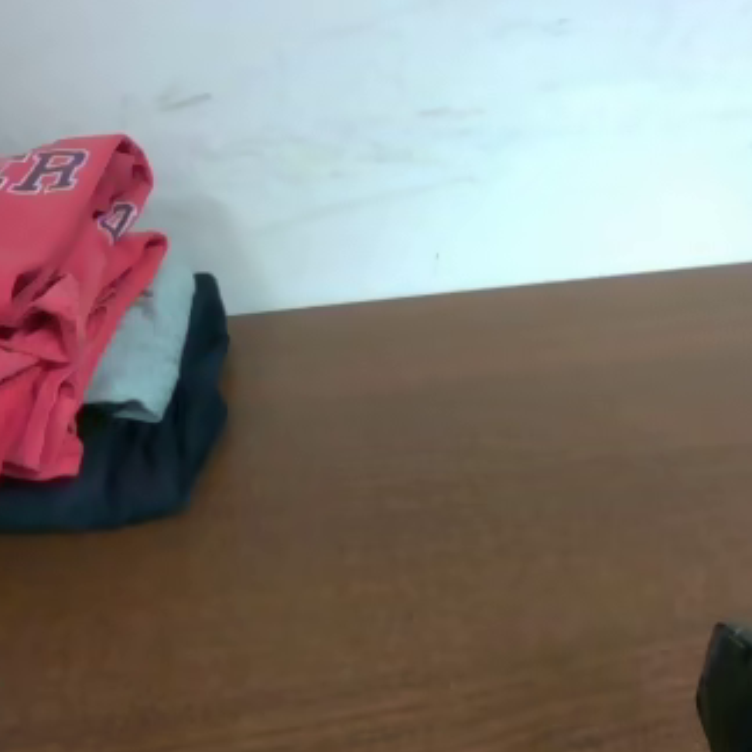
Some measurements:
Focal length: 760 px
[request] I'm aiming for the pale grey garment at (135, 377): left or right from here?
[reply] left
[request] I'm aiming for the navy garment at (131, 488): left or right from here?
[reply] left
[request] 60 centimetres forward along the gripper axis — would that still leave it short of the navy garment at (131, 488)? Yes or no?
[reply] no
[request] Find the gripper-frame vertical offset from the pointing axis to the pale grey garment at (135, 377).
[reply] down 9.6 centimetres
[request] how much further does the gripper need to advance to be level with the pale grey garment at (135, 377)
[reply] 30.1 centimetres
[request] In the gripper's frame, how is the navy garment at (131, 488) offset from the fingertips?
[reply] left 10.7 centimetres; down 13.8 centimetres; forward 25.6 centimetres
